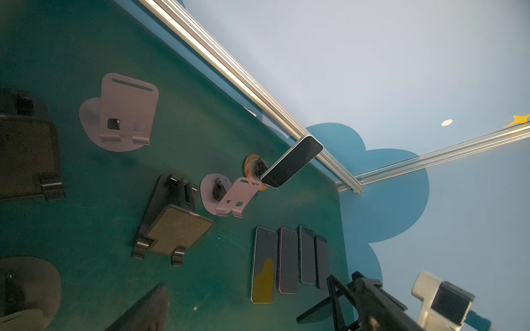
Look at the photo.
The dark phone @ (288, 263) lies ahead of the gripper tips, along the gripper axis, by 28.1 centimetres.
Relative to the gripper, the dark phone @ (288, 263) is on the right.
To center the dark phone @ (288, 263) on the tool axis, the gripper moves 7.5 centimetres to the right and 30.4 centimetres down.
